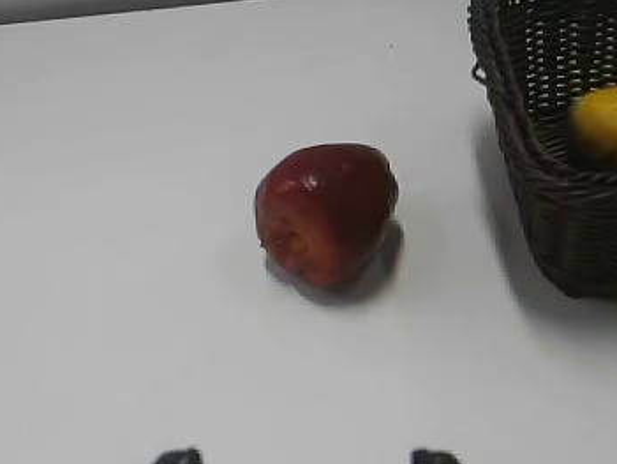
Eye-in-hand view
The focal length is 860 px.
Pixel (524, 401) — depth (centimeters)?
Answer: Looks like 39.7 cm.
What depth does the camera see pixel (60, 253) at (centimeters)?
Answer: 48.9 cm from the camera.
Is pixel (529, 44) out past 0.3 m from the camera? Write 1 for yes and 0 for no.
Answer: 1
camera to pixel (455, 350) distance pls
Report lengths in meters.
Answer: Maybe 0.420 m.
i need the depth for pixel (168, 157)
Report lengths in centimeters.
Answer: I'd say 54.7 cm.
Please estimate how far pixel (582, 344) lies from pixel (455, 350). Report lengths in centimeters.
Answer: They're about 6.0 cm apart.
